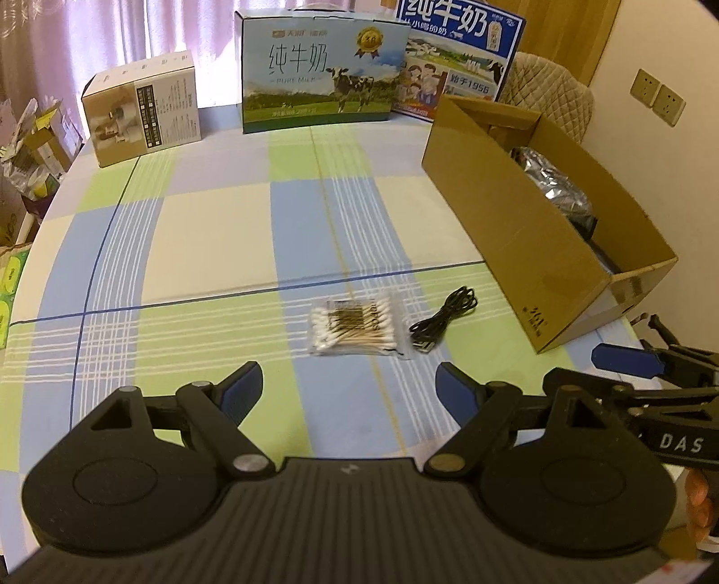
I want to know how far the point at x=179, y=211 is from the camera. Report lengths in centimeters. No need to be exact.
37 centimeters
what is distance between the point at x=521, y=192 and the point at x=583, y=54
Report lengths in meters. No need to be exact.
0.78 meters
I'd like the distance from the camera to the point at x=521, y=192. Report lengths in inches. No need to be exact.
12 inches
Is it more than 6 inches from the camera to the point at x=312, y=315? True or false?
True
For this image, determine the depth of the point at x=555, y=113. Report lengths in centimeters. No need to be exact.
69 centimeters
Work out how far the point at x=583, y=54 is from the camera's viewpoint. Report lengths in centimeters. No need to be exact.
59 centimeters
